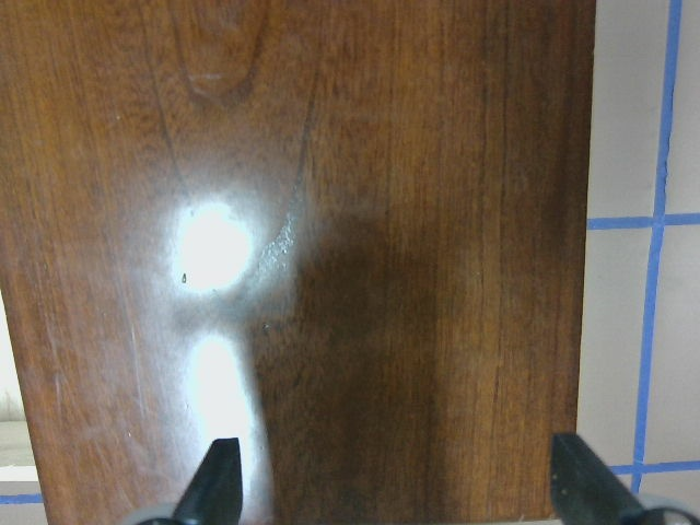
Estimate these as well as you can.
From where the picture was taken, the surface at [526, 260] is about 8.9 in away.
The scene depth at the surface at [18, 170] is 8.3 in.
The camera sees the surface at [291, 279] at a depth of 8.9 in.
Seen from the camera, the surface at [198, 58] lies at a depth of 8.0 in.
The distance between the lens and the surface at [258, 31] is 8.0 in.
Relative to the camera, the surface at [522, 321] sits at a depth of 9.2 in.
The surface at [369, 350] appears at a camera distance of 9.2 in.
